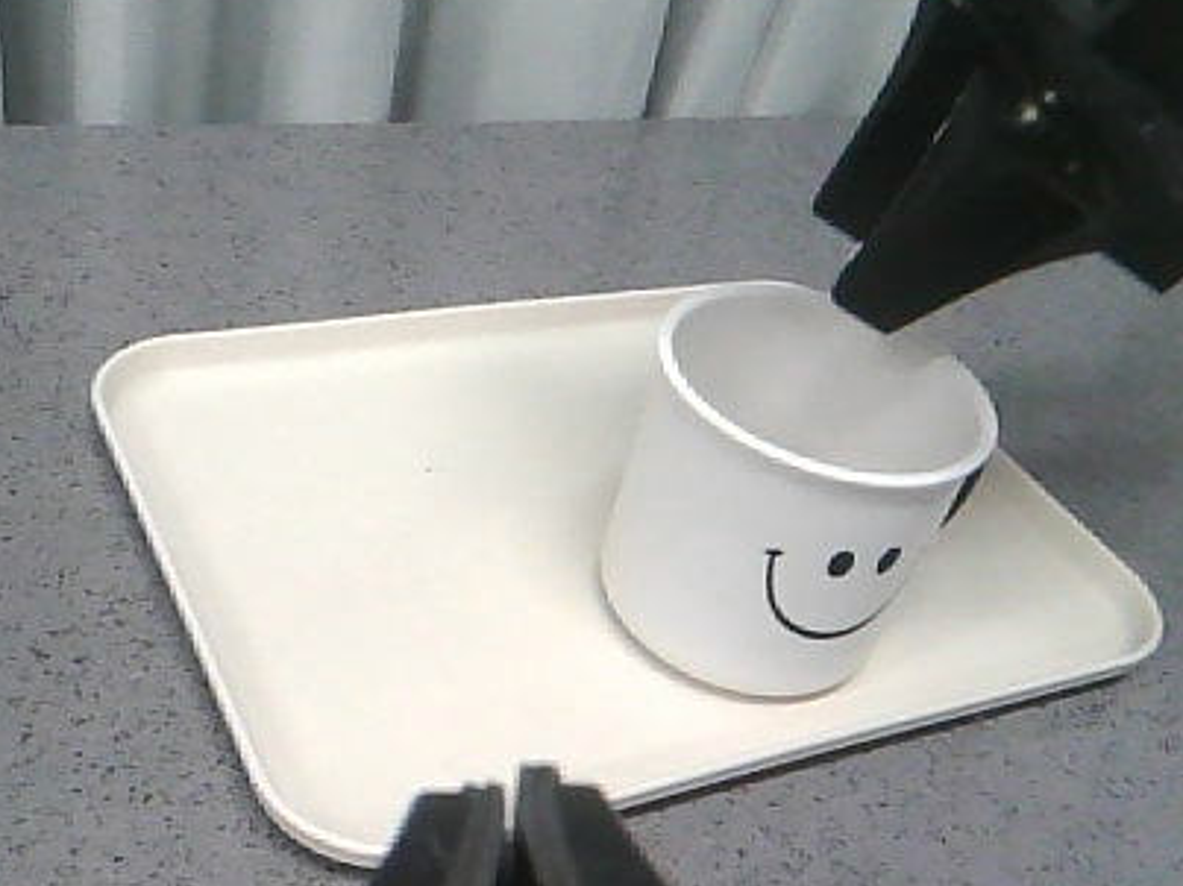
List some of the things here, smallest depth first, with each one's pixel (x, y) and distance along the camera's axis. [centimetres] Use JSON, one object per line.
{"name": "white cup", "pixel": [794, 462], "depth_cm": 35.1}
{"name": "white tray", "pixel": [374, 538], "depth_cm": 43.3}

